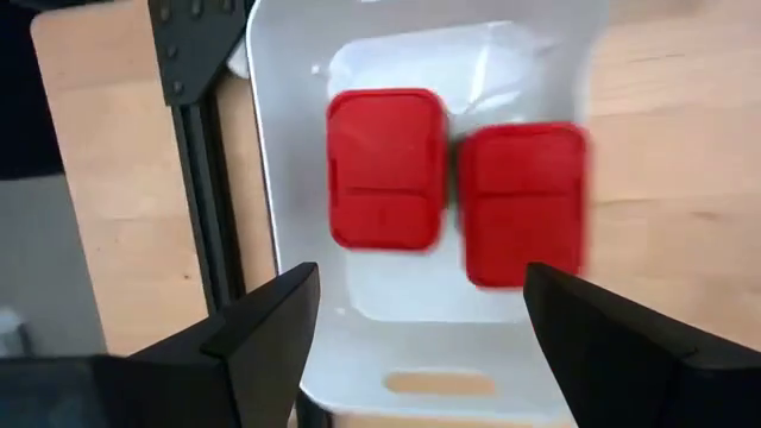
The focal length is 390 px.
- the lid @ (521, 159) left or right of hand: right
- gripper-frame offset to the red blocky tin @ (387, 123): left: 9 millimetres, then up: 39 millimetres, then forward: 58 millimetres
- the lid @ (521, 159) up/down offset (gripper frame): up: 26 millimetres
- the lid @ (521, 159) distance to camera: 145 millimetres
